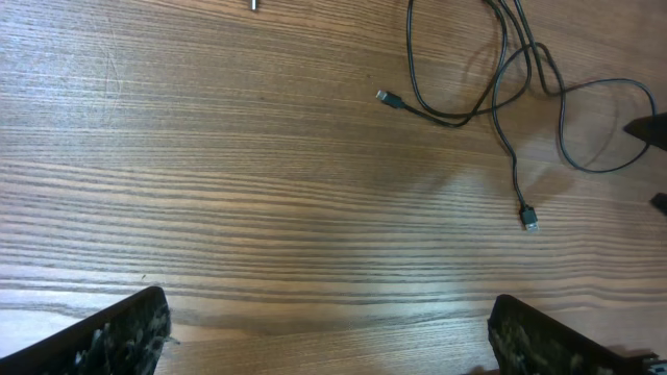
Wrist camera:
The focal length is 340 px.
1. Could you tell me how far apart the point at x=159, y=36 and the point at x=150, y=258 really are? Give it in millimeters. Just the number.
172
2. Kindly provide the distance between the point at x=327, y=33 and the point at x=53, y=282. Give it in millimeters. Just the number.
292
3. Where along the depth axis is the point at x=458, y=220, counting from the camera? Give it in millimeters. Just the number.
353
4. 400 millimeters — is the point at x=53, y=282 closer than that to the camera? True or false?
True.
5. Give me the range from the camera to the point at x=316, y=45. Give it in millimeters. Just the number.
280
6. What's the depth of the point at x=159, y=36 in this frame? Give it in millimeters. Just the number.
247
